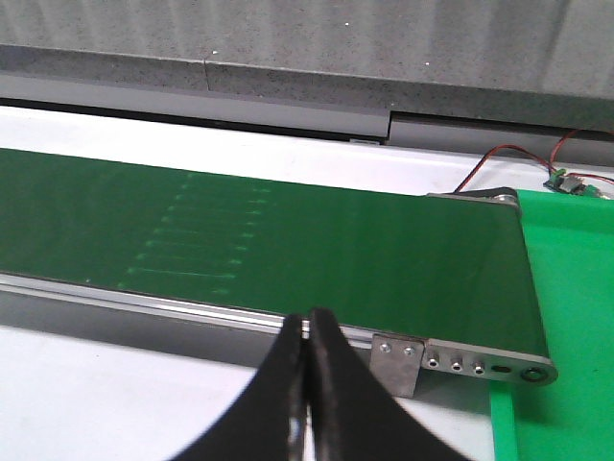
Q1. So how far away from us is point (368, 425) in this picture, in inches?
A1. 2.7 inches

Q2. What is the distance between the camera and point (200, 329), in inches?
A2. 14.7 inches

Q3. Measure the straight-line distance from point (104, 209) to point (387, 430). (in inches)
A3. 15.1 inches

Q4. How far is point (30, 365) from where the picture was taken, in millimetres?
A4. 367 millimetres

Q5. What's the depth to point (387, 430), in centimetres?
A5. 6.7 centimetres

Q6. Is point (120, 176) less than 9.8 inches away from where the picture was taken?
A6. no

